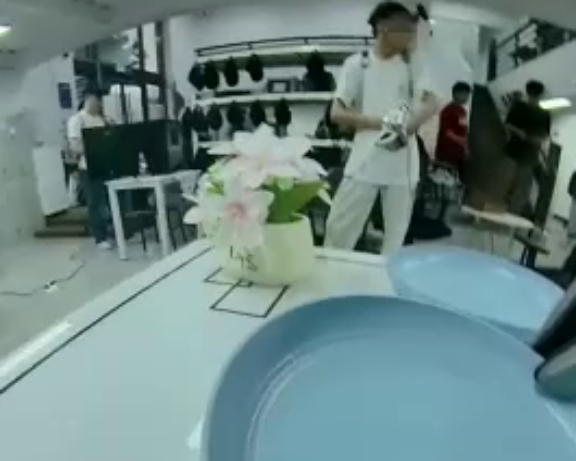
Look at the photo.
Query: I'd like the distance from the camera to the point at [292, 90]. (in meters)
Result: 3.24 metres
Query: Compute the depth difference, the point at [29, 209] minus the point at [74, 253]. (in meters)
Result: 0.90 metres
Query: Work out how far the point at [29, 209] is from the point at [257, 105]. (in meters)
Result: 3.69 metres
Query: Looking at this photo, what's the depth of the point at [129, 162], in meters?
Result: 2.87 metres
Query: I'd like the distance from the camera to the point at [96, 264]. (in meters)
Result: 2.91 metres
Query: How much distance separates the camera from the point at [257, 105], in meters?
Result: 3.23 metres
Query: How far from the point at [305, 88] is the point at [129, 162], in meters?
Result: 1.71 metres
